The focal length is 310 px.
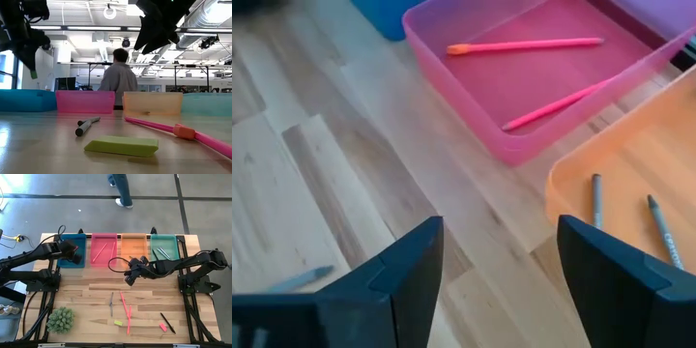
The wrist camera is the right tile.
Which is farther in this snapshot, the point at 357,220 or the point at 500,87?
the point at 500,87

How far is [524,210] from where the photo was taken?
0.947 ft

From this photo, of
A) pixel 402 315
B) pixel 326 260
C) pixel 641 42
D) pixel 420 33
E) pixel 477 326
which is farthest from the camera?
pixel 641 42

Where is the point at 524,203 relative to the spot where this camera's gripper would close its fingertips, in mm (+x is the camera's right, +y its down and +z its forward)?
(42, 9, 183)

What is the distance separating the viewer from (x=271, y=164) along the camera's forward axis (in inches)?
12.60

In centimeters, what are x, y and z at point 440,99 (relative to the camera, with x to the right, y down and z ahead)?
(-2.6, -8.3, 35.0)

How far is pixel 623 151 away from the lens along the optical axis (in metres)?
0.308

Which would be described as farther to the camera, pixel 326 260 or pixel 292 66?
pixel 292 66

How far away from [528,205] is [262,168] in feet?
0.871

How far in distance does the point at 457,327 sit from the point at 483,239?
74mm

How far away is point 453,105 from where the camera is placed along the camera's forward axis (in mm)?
329

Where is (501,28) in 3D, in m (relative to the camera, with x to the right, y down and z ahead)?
(0.048, -0.185, 0.395)

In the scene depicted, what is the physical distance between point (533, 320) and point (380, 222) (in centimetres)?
15.5

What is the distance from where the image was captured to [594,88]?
0.342 meters

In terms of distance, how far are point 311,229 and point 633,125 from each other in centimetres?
32.2

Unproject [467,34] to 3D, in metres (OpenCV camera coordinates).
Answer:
(0.005, -0.175, 0.391)

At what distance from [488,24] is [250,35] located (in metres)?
0.304

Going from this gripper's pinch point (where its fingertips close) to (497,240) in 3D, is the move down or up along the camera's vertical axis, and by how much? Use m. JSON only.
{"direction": "down", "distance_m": 0.041}

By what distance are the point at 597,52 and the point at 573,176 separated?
0.173 m

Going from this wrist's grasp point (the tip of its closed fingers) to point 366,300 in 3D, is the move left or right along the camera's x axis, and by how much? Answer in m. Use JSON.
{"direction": "left", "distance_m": 0.031}

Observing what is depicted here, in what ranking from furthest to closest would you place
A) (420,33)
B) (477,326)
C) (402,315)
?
(420,33) → (477,326) → (402,315)

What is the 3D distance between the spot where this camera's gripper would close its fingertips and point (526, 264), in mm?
173

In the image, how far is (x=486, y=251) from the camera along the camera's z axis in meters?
0.273

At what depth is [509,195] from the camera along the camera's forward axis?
29.5 cm

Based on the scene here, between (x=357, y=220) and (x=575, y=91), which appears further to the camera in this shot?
(x=575, y=91)

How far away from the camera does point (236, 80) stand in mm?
372

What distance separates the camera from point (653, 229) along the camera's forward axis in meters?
0.273
